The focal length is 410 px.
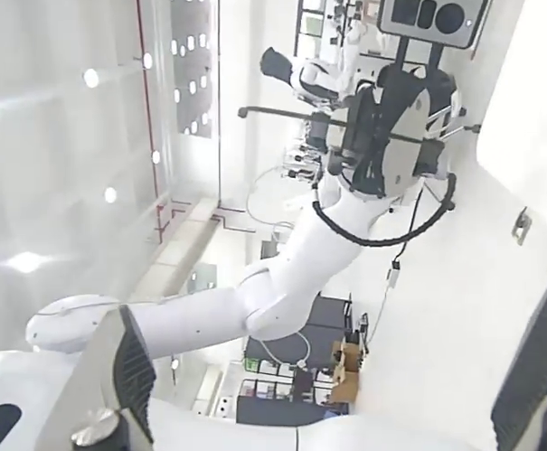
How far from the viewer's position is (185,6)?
7.795m

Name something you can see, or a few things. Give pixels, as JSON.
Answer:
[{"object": "zip tie", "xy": [281, 112]}]

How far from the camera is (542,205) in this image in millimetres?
444

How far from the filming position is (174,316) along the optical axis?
1.830 feet

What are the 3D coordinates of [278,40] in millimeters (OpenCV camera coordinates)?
(162, -3126, 7476)

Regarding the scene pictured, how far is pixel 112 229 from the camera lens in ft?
22.042

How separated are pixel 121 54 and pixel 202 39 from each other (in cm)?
144.8

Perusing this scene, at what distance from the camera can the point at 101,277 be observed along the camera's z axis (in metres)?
6.505

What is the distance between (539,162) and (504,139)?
115mm

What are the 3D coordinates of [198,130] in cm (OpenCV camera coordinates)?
(-129.4, -166.3, 796.2)

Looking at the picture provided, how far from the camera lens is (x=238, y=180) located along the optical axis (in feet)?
25.768

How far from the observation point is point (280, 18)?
741.9cm

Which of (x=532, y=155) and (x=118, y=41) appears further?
(x=118, y=41)

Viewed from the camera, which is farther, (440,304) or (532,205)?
(440,304)

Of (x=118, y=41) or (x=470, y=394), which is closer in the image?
(x=470, y=394)

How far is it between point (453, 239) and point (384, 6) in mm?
2471

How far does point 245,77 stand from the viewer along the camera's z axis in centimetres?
766.4

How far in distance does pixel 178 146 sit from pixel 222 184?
106.3cm
